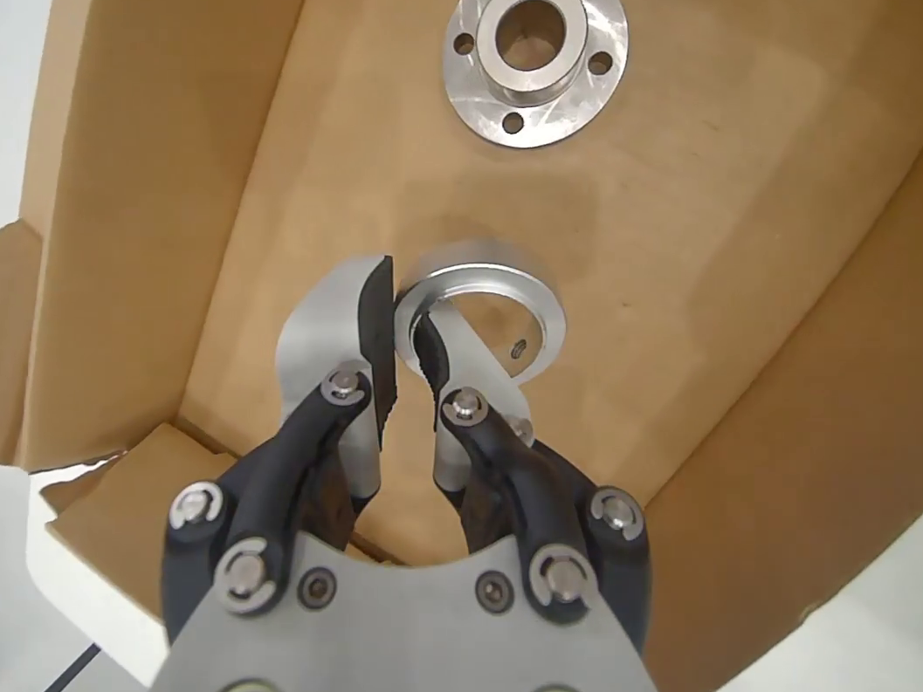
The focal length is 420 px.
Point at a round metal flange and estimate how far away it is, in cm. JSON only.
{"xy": [518, 105], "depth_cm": 12.7}
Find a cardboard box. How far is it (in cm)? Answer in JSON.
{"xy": [766, 364], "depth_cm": 13.0}
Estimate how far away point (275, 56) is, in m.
0.153
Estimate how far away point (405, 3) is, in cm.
13.9
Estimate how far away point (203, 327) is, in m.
0.196
